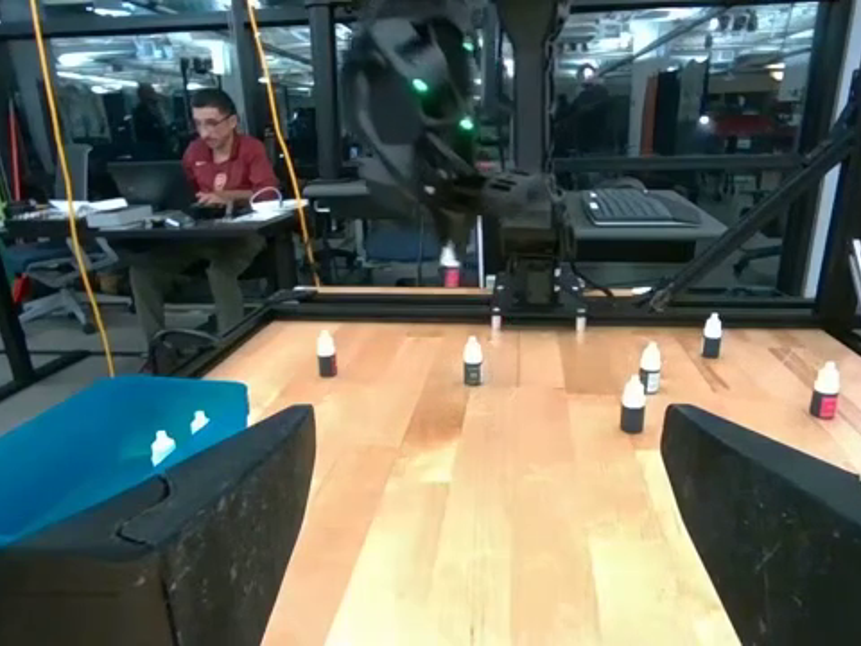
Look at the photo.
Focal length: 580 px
tool tip to the tiny white-capped plastic bottle at (164, 445), distance please
[meters]
About 0.374 m
How far do I need to slide sideways to line up with the white cap at (635, 388), in meters?
Right by 0.153 m
With 0.6 m more along my pointing direction, would I still be short of the white cap at (635, 388)? Write 1 for yes and 0 for no.
0
